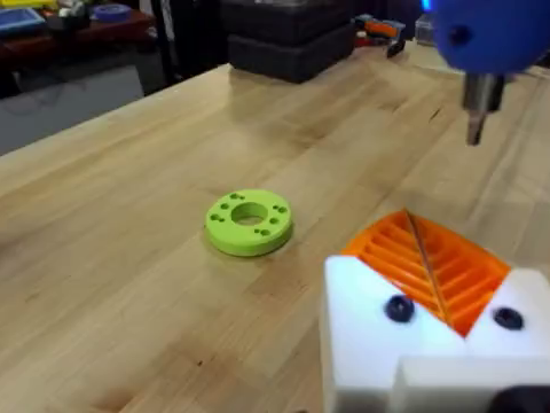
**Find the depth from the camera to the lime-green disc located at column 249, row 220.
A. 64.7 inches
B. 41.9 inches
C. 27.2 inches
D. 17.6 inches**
D. 17.6 inches

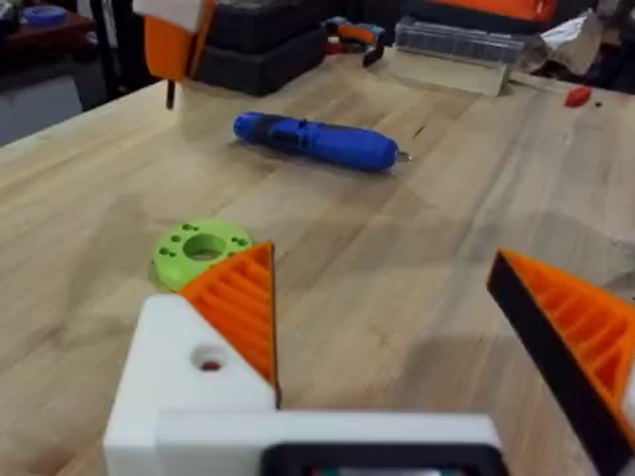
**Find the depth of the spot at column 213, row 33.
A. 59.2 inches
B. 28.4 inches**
B. 28.4 inches

